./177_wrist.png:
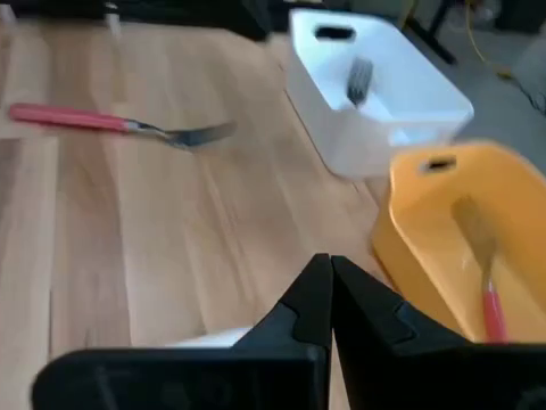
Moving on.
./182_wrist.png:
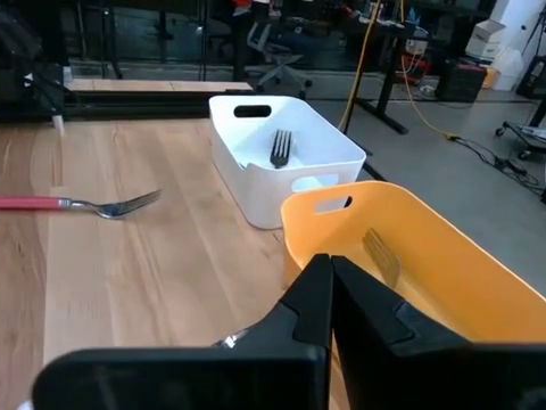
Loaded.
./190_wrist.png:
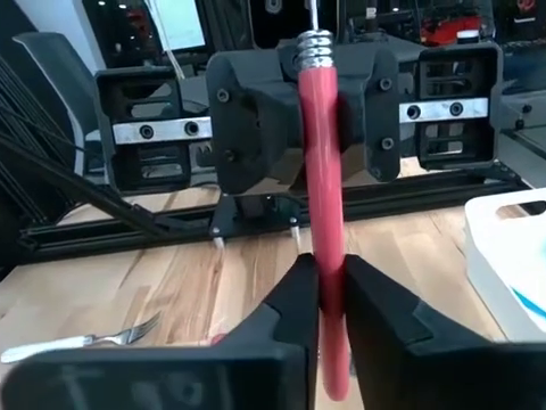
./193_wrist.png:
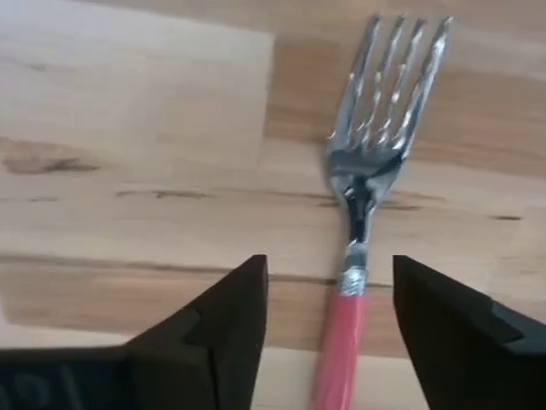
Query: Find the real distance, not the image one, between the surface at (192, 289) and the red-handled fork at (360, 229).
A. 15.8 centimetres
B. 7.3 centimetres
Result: B
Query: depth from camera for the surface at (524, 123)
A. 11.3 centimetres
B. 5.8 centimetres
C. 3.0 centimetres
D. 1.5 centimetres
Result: A
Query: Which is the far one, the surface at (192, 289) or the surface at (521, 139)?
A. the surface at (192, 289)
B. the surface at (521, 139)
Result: A
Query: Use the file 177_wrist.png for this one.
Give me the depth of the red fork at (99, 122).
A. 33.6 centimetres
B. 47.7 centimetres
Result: A
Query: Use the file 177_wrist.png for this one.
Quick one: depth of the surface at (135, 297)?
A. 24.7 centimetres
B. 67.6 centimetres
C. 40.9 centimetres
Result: A
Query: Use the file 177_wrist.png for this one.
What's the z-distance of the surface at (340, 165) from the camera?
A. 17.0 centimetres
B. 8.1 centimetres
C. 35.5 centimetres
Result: C
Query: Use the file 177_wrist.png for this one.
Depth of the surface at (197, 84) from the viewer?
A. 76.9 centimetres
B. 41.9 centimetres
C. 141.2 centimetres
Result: B
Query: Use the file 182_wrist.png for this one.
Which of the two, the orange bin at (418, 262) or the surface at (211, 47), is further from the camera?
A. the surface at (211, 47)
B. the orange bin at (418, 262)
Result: A
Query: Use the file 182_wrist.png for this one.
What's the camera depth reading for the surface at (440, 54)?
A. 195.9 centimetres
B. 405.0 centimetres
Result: B
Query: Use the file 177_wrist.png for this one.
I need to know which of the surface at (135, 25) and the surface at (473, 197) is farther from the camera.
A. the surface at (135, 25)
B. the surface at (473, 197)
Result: A
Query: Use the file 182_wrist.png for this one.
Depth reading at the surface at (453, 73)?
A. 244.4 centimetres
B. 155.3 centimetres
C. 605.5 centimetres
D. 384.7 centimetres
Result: D
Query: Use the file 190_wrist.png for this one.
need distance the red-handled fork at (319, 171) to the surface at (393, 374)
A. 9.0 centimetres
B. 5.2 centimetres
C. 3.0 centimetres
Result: B
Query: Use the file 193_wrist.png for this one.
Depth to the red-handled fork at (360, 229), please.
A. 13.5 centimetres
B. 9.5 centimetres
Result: A
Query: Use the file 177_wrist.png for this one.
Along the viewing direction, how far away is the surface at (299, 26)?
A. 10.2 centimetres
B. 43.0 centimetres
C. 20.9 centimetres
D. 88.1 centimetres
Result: B
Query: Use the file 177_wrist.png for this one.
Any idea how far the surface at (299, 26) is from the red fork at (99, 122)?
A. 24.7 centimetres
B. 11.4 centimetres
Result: A
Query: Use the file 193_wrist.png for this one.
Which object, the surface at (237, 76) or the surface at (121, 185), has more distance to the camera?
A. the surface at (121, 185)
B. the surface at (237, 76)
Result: A
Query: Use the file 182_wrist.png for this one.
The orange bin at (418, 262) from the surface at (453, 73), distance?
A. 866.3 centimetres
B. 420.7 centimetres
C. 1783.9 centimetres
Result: B
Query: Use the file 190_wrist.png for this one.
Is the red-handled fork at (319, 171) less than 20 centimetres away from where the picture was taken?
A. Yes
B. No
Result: A
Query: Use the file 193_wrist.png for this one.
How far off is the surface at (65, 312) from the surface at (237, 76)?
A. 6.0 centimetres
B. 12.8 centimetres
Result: B
